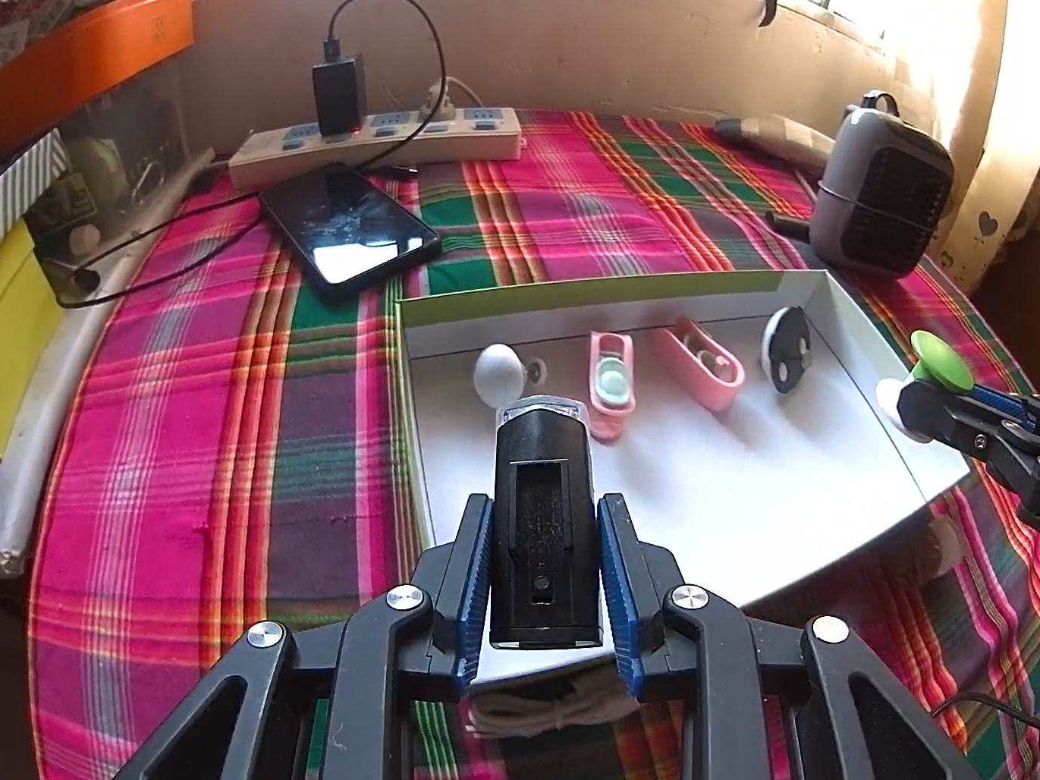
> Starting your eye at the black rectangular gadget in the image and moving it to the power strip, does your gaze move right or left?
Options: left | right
left
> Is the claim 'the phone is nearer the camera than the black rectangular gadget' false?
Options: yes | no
yes
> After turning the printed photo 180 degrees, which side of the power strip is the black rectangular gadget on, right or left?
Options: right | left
left
